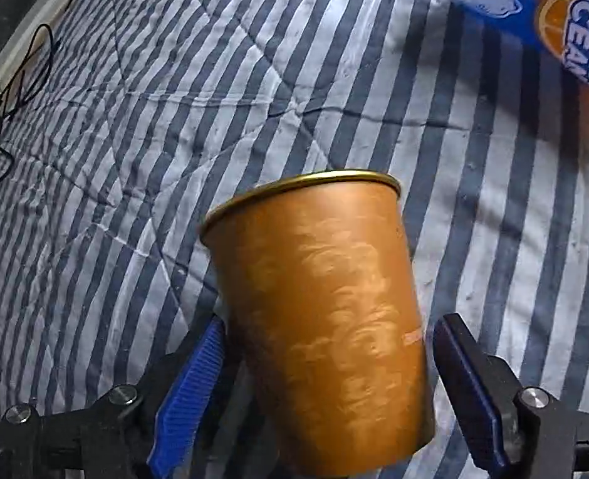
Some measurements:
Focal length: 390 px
What distance is the spot at pixel 574,211 from the camera at?
A. 8.4 cm
B. 13.5 cm

B

Check whether the orange-gold patterned cup at 326,316 lies at a greater depth than the striped bedspread at 201,34.
A. Yes
B. No

B

Which is farther from the spot the photo was taken from, the spot at pixel 475,367 or the blue-orange juice carton at 564,3?
A. the blue-orange juice carton at 564,3
B. the spot at pixel 475,367

A

Checking: how far is the spot at pixel 546,351 from my camera right now?
A. 4.4 cm
B. 12.7 cm
C. 7.5 cm
D. 2.6 cm

B

Work out how far the spot at pixel 63,261 is from the camera's viewpoint.
A. 2.8 cm
B. 23.9 cm
C. 11.6 cm
D. 5.7 cm

B

how far past the spot at pixel 284,207 is the spot at pixel 234,105, depth-wise
A. 47.3 cm
B. 11.0 cm
C. 22.9 cm

B

Where along the depth axis is the spot at pixel 302,237, counting from the camera?
A. 10.5 cm
B. 5.0 cm

A

